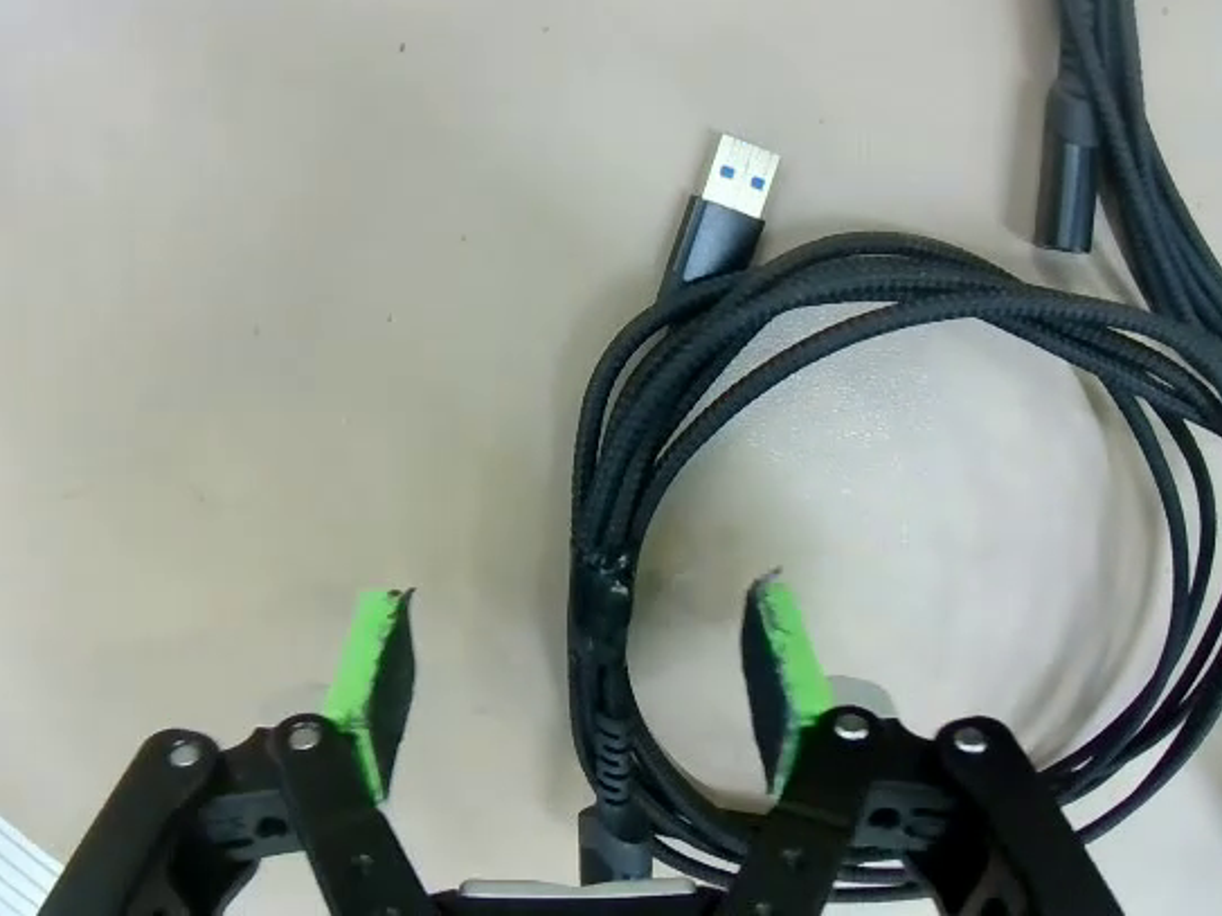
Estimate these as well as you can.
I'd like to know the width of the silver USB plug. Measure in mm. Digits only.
11
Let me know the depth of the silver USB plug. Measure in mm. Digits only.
141
